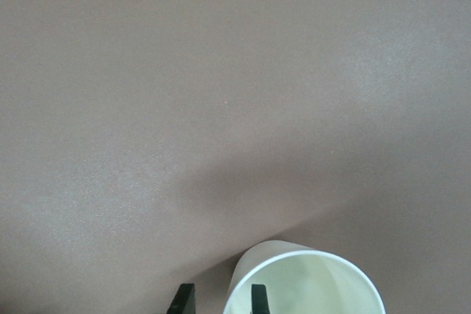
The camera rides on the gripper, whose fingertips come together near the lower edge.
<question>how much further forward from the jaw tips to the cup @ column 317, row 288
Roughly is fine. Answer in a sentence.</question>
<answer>In the pointing direction, the distance still to close between the jaws and the cup @ column 317, row 288 is 4 cm.</answer>
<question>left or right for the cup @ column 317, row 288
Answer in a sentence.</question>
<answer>For alignment with the cup @ column 317, row 288, the direction of travel is right.</answer>
